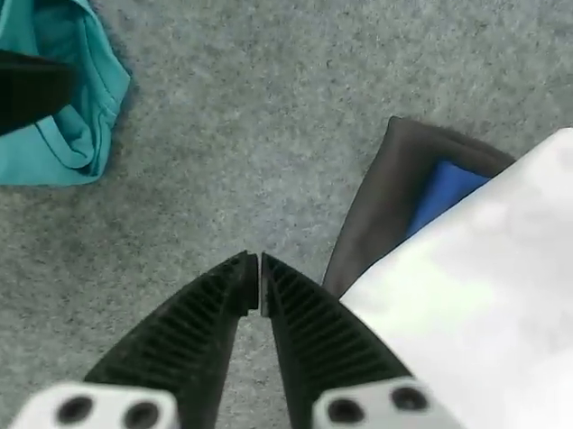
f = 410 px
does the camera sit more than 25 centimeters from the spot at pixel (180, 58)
no

